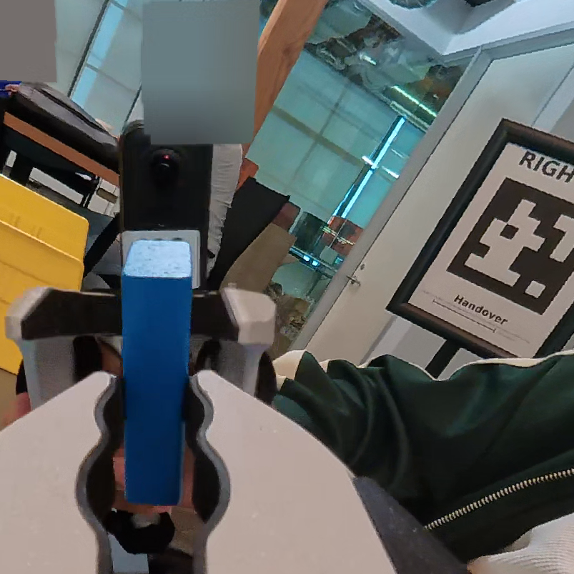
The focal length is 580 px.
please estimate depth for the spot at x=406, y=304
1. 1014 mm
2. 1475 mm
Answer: 1
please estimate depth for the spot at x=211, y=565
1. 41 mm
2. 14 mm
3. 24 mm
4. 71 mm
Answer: 4
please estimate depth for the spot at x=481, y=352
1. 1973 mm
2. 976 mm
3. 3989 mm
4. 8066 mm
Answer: 2
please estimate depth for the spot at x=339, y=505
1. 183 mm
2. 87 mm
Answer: 2
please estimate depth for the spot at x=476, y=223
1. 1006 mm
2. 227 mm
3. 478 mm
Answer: 1
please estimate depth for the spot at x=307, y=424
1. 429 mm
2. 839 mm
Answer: 1
